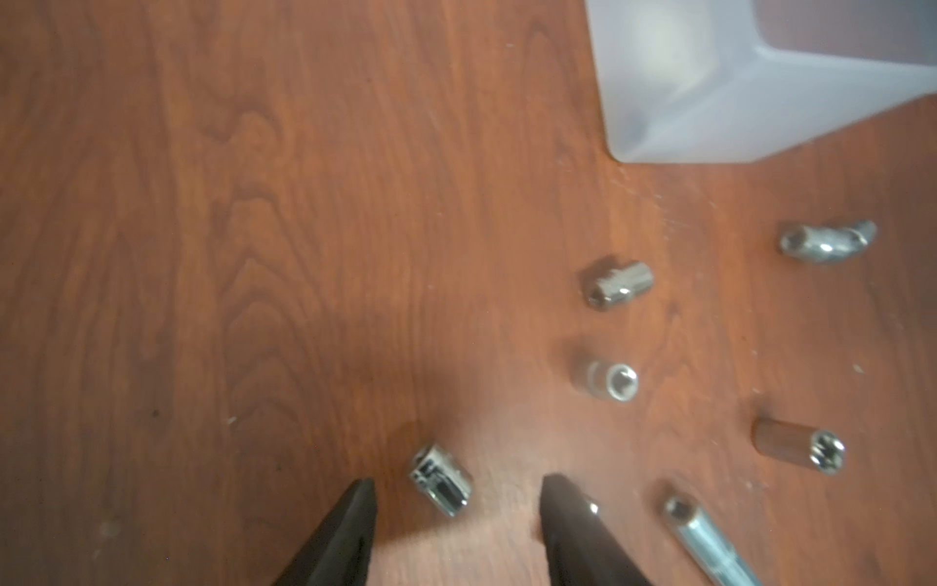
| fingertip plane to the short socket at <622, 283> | 7 centimetres. |
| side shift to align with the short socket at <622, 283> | Right by 7 centimetres. |
